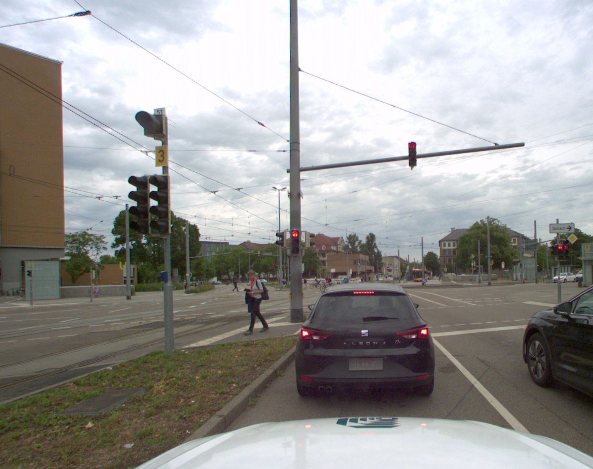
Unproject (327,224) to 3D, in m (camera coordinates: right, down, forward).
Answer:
(2.59, -0.66, 28.50)

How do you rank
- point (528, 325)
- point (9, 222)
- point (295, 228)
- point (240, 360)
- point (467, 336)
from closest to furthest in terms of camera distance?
point (528, 325) → point (240, 360) → point (467, 336) → point (295, 228) → point (9, 222)

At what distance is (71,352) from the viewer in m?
9.79

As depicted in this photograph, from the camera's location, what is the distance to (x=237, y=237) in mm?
35151

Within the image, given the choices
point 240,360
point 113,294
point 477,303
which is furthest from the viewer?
point 113,294

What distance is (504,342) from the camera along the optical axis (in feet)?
25.1

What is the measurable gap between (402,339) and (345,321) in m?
0.70

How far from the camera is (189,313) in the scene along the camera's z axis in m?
19.7

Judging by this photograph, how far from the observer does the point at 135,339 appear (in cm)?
1144

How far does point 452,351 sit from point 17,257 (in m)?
75.2

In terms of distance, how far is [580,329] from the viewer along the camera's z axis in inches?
146

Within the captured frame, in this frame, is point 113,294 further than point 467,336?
Yes

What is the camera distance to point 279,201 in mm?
55725

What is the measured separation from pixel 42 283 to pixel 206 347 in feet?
148

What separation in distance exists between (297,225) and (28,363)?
311 inches

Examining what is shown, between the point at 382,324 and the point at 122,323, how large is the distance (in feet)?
48.0

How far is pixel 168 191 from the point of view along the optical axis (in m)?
7.62

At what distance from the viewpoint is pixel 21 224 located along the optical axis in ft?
221

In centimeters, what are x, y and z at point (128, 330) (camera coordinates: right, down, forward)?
(-547, 322, 1357)

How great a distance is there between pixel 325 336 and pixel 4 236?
75.6 metres

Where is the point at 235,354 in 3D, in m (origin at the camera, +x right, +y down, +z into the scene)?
(-1.10, 2.27, 7.31)

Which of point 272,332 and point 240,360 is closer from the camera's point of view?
point 240,360

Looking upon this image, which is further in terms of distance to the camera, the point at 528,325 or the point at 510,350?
the point at 510,350
